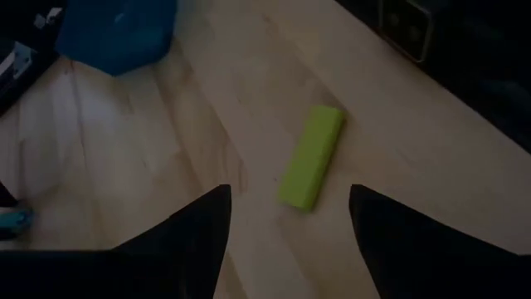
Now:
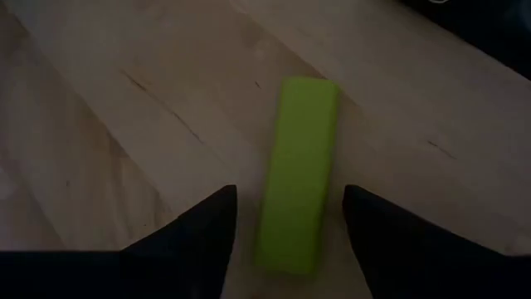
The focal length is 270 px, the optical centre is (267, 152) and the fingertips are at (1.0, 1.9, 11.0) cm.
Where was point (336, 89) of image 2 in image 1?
[339, 114]
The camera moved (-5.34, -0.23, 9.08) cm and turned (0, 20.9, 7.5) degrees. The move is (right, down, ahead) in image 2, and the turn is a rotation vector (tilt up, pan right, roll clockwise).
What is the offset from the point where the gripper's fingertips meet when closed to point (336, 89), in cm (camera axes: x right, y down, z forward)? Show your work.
Match in image 1: (339, 114)
Lens distortion: small
Without the rotation = (339, 114) rotated by (0, -20.9, -7.5) degrees = (234, 113)
Parallax in x = 234 - 336 = -102 px
Pixels from centre = 234 - 267 = -33 px
Depth = (focal length * move right - pixels from centre * move ahead) / parallax = (270 * (-5.34) - (-33) * 9.08) / (-102) = (-1441.8 - (-299.64)) / (-102) = -1142.16 / (-102) = 11.2 cm
Right of the camera = (x - centre x) * depth / focal length = (336 - 267) * 11.2 / 270 = 2.9 cm
Down from the camera = (y - centre y) * depth / focal length = (89 - 152) * 11.2 / 270 = -2.6 cm
From the fingertips = (right, down, depth) - fingertips = (2.9, -2.6, 11.2) - (1.0, 1.9, 11.0) = (1.9, -4.5, 0.2) cm
Would closing now pinch that exact spot? no
